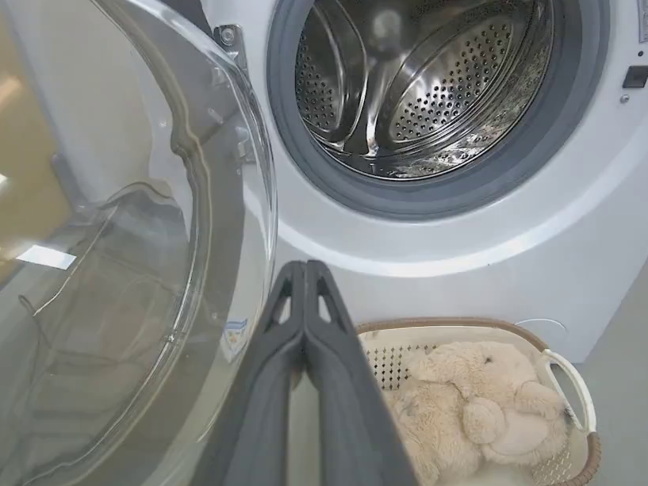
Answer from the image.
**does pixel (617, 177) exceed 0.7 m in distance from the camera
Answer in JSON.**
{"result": false}

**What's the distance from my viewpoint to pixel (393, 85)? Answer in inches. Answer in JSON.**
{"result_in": 29.5}

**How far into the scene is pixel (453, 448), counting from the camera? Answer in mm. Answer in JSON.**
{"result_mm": 472}

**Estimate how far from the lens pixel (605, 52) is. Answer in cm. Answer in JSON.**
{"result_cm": 37.3}

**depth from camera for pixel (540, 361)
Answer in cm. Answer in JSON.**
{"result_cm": 51.3}

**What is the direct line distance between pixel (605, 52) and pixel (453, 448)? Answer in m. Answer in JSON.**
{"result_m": 0.462}

